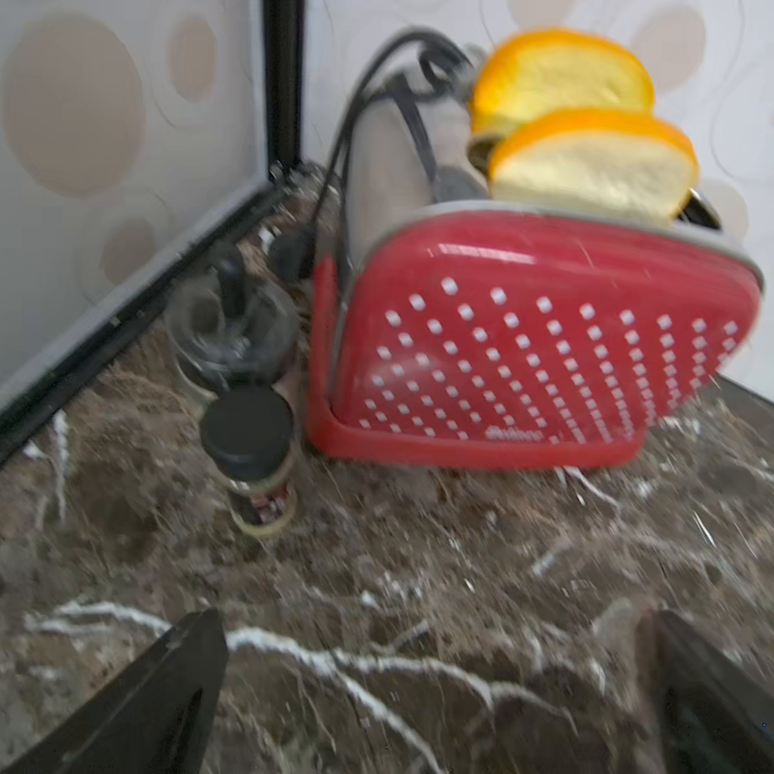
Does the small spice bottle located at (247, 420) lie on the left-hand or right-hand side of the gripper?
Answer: Left
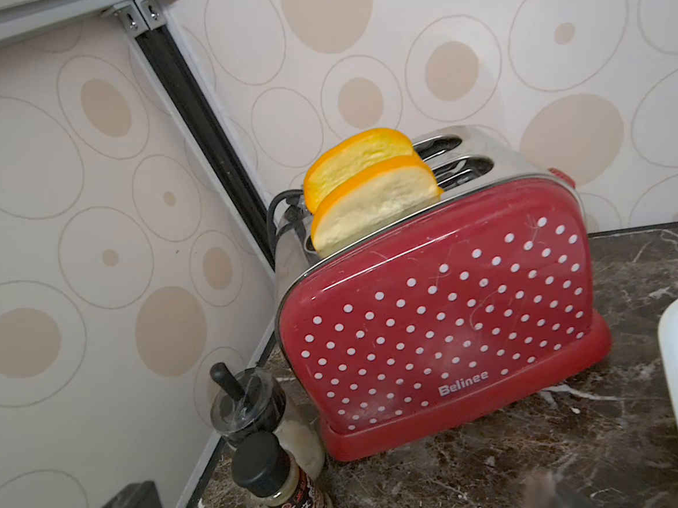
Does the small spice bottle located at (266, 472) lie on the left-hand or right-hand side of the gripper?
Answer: Left
